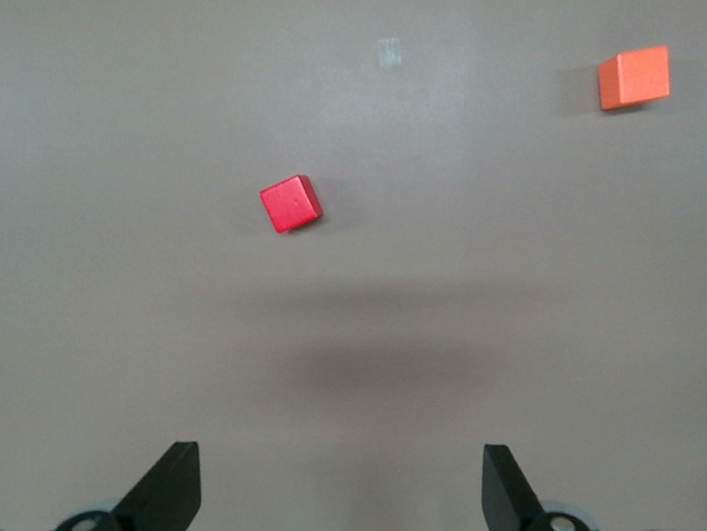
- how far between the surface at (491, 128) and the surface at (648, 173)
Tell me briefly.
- I get 7.3 inches.
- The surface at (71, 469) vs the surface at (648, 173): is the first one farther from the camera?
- yes
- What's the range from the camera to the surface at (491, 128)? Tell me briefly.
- The camera is 21.0 inches from the surface at (491, 128).
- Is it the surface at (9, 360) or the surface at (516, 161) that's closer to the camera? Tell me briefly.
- The surface at (516, 161) is closer to the camera.
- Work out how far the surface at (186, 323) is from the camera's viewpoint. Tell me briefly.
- Approximately 23.7 inches.
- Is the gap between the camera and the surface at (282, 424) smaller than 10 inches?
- no
